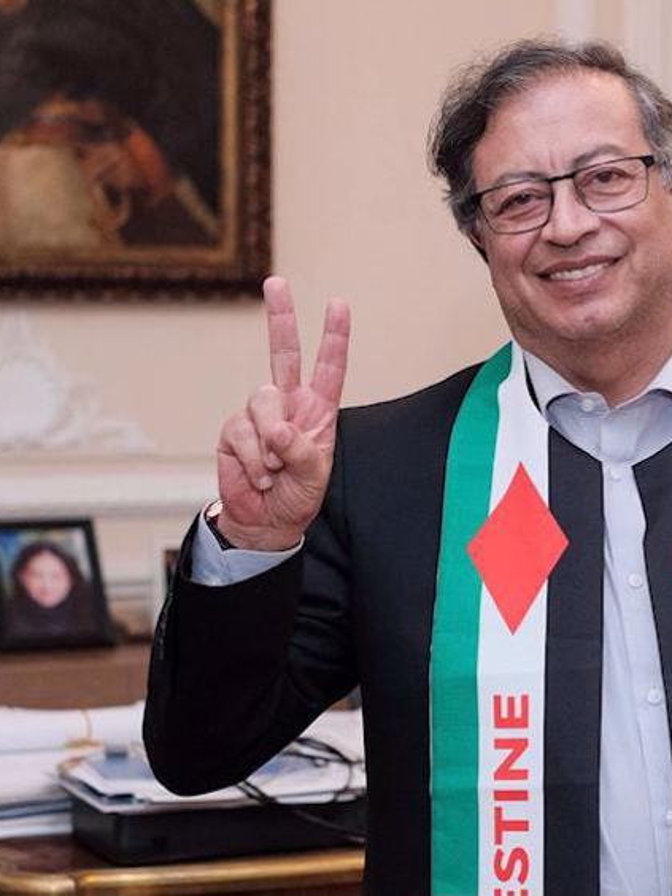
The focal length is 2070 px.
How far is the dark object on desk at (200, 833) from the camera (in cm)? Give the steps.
Opposite edges: (71, 833), (362, 831)
Physical size ≈ 33.7 cm
Size in pixels = √((362 - 71)² + (833 - 831)²) = 291 px
Distance from the camera = focal length · physical size / size in pixels = 2070 · 33.7 / 291 = 239.7 cm
